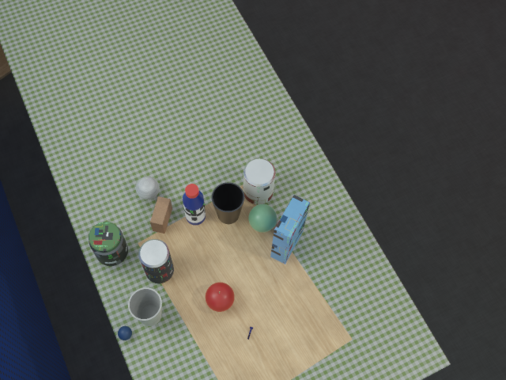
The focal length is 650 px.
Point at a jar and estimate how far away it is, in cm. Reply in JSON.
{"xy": [107, 244], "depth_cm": 141.9}
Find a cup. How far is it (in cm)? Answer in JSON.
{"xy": [145, 305], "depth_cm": 145.9}
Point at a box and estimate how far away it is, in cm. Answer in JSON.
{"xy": [161, 214], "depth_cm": 150.0}
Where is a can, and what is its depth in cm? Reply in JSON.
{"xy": [258, 180], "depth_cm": 148.3}
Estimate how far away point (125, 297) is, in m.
1.472
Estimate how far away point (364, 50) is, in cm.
278.6
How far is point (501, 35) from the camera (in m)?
2.837
